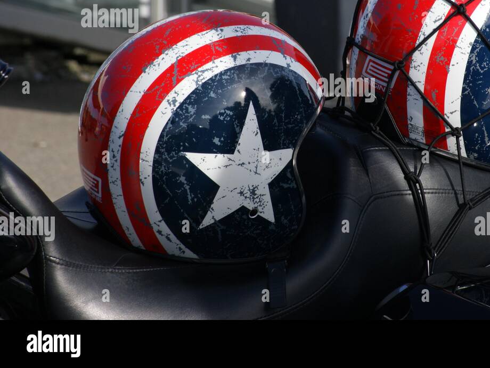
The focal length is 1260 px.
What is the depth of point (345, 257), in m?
1.25
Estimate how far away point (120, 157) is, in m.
1.26
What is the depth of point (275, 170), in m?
1.28
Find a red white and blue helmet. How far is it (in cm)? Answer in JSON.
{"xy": [199, 137], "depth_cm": 125.5}
